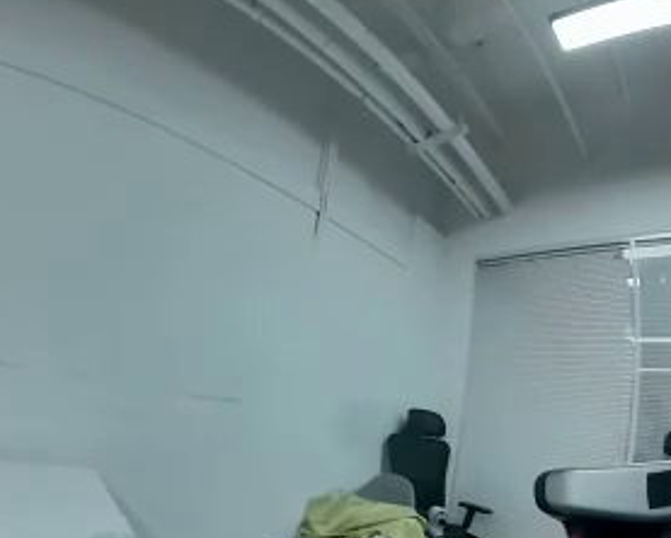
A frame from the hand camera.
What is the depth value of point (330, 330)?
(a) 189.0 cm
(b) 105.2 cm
a
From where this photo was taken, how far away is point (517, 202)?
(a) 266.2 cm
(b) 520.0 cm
a
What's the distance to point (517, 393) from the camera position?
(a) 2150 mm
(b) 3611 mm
a
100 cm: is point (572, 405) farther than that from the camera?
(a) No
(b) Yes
b
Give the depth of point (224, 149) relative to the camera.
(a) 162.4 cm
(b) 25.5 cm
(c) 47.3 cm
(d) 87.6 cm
a
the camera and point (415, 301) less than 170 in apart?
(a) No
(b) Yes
b
